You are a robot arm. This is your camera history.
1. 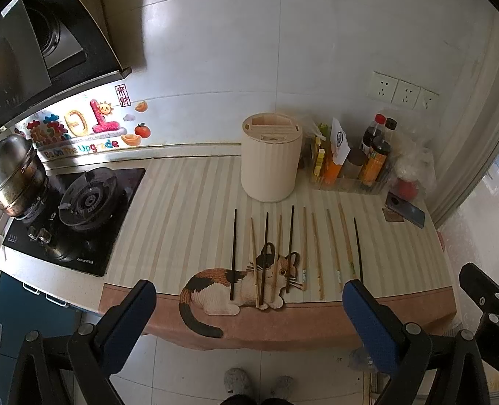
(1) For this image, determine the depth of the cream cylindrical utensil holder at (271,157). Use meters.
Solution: 0.443 m.
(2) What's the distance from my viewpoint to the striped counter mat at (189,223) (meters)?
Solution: 0.518 m.
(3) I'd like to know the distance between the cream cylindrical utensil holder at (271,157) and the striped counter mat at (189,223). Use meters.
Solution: 0.245 m.
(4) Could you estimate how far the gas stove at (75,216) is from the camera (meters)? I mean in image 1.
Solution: 0.500 m.
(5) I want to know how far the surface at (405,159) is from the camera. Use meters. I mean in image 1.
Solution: 0.463 m.
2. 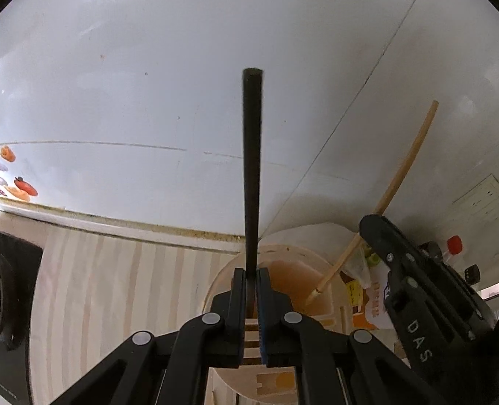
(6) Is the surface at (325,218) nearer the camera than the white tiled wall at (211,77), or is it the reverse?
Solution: The white tiled wall at (211,77).
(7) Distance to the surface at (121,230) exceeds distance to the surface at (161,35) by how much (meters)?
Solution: 0.213 m.
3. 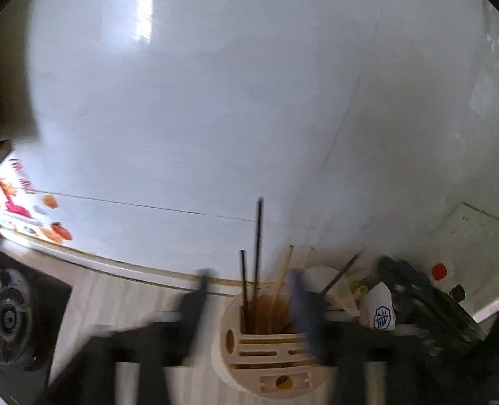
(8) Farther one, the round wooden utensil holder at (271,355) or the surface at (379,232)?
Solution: The surface at (379,232).
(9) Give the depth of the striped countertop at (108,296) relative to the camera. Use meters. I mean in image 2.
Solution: 0.288 m.
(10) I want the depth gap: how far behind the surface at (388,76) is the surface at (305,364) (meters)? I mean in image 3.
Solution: 0.033 m.
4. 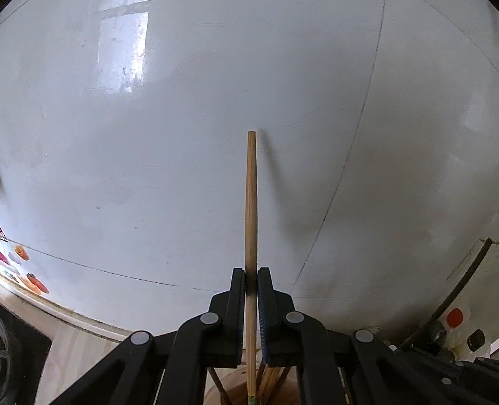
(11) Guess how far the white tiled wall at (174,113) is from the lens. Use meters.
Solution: 0.135 m.
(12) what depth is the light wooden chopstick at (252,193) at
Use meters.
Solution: 0.130 m.
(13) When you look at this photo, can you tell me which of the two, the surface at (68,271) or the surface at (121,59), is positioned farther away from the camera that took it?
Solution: The surface at (68,271).
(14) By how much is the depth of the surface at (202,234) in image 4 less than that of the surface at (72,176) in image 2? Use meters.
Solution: 0.045 m.
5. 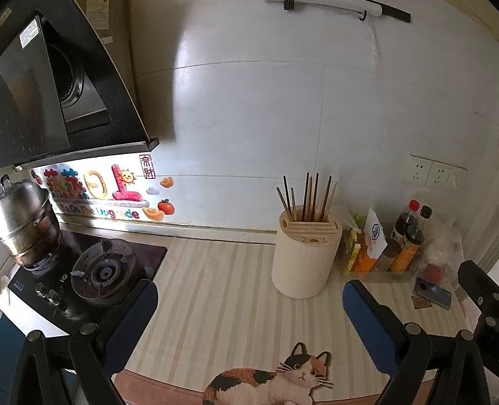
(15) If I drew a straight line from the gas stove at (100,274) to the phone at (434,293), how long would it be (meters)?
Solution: 0.988 m.
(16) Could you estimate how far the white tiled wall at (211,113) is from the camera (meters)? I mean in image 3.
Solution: 0.199 m.
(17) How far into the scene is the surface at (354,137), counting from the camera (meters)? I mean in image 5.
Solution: 0.488 m.
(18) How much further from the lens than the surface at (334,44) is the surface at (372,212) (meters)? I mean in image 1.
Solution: 0.120 m.
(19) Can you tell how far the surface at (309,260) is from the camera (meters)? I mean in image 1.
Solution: 0.457 m.
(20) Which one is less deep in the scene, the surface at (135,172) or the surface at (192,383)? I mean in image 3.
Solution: The surface at (135,172).
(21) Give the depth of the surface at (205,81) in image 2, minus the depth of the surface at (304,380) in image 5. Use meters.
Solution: -0.190 m.
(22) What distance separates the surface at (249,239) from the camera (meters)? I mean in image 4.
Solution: 0.123 m.
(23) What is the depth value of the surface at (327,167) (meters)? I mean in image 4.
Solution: 0.159 m.
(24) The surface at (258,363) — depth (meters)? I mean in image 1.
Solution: 0.856 m.
